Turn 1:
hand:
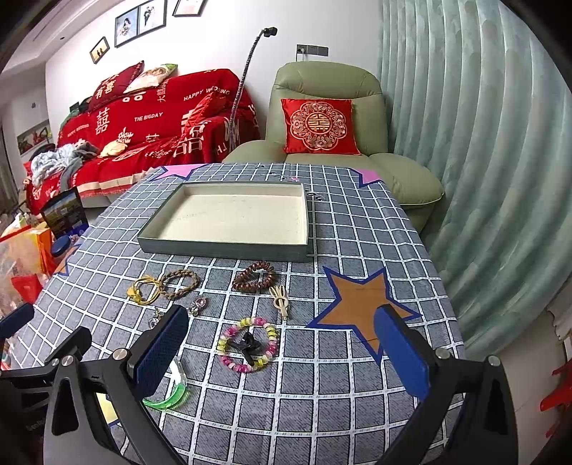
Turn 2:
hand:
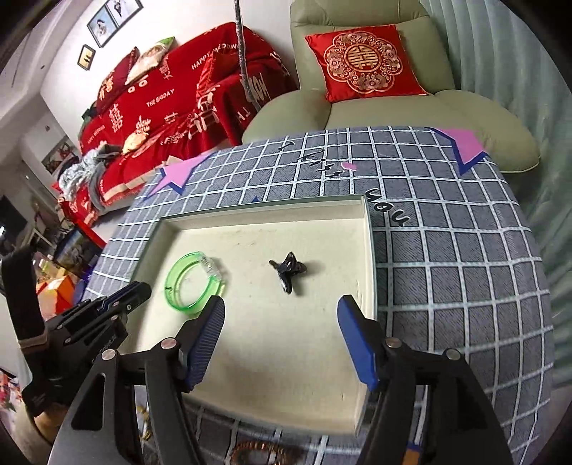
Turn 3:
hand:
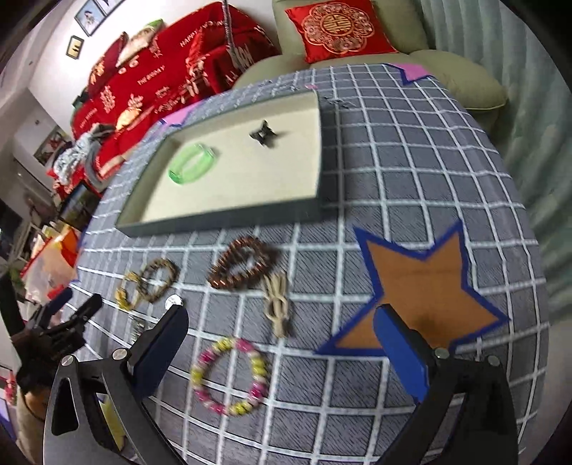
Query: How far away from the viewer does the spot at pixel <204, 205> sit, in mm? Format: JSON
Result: {"value_mm": 247}
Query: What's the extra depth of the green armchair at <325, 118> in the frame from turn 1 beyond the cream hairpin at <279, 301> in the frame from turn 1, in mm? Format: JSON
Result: {"value_mm": 755}
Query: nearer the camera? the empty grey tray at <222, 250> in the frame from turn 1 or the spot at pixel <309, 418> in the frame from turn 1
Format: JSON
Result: {"value": "spot at pixel <309, 418> in the frame from turn 1"}
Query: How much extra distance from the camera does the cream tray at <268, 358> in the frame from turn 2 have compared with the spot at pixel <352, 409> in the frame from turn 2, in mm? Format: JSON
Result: {"value_mm": 45}
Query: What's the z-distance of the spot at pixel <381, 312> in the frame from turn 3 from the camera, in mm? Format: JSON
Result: {"value_mm": 99}
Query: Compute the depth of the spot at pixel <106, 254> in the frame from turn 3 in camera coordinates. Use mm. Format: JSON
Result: {"value_mm": 294}
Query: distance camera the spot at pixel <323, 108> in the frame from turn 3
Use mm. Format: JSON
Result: {"value_mm": 276}
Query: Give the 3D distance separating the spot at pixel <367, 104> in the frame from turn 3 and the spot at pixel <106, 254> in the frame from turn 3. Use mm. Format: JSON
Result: {"value_mm": 487}
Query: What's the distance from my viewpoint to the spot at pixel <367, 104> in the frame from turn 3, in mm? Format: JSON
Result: {"value_mm": 256}
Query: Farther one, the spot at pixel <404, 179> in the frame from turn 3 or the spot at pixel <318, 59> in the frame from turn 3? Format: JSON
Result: {"value": "spot at pixel <318, 59> in the frame from turn 3"}
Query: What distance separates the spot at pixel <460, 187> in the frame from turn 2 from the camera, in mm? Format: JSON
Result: {"value_mm": 208}
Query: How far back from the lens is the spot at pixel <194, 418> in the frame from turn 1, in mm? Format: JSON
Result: {"value_mm": 159}
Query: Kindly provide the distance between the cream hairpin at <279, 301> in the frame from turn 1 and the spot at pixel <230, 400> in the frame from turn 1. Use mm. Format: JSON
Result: {"value_mm": 138}
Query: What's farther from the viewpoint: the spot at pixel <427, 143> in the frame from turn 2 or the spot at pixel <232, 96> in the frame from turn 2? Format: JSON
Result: {"value": "spot at pixel <232, 96> in the frame from turn 2"}
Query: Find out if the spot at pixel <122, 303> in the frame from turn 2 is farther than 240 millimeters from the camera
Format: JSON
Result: {"value": false}
